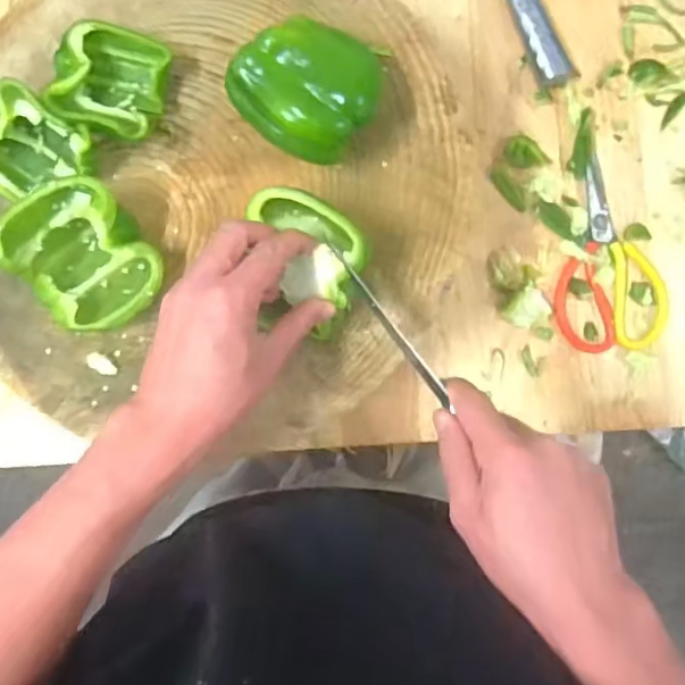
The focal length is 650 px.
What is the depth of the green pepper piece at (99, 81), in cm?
48.9
